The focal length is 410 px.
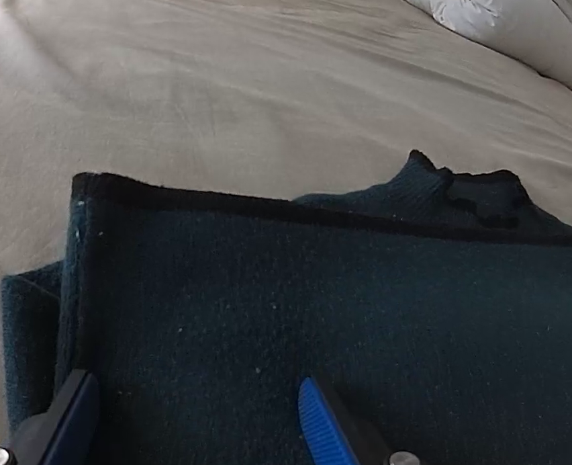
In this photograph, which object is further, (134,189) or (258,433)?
(134,189)

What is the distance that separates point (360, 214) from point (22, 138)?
18.1cm

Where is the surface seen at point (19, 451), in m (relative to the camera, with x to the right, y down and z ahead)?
(-0.051, 0.043, 0.060)

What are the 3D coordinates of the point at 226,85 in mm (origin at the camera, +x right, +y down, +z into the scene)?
(-40, -110, 289)

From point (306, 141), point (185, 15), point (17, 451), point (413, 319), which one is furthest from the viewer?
point (185, 15)

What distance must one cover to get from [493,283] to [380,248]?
6.9 centimetres

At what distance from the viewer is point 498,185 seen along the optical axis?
277 mm

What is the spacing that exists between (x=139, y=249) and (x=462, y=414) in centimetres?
13.1

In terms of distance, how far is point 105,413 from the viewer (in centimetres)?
9.4

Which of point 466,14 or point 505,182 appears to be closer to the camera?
point 505,182

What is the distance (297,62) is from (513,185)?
22.0 cm

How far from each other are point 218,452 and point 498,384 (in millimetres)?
118

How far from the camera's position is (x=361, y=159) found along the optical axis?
258 mm

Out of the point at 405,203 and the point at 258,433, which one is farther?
the point at 405,203

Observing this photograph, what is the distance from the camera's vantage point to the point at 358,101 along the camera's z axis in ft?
1.09

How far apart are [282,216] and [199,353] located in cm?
7.1

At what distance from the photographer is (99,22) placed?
35.2 centimetres

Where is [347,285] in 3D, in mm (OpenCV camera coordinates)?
(24, 20, 156)

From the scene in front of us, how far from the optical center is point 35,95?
0.733ft

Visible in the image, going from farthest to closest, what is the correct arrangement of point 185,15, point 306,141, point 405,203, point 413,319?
point 185,15 > point 306,141 > point 405,203 > point 413,319

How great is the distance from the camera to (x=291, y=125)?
10.45 inches

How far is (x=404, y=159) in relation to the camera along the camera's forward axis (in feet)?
0.91

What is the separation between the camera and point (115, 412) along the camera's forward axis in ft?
0.31
